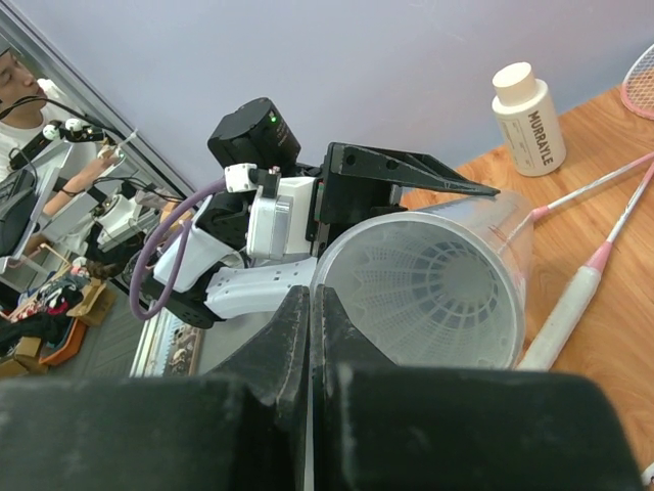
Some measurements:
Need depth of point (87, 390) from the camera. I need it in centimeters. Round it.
Its depth is about 3 cm.
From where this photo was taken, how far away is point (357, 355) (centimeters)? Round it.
9 cm, roughly.
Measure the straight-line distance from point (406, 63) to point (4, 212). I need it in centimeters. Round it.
They're about 60 cm apart.
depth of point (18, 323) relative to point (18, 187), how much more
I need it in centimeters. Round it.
243 cm behind.
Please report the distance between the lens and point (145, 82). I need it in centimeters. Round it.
Around 67 cm.
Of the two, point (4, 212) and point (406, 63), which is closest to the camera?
It looks like point (4, 212) is nearer.
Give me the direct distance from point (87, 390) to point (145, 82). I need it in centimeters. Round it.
It comes to 73 cm.
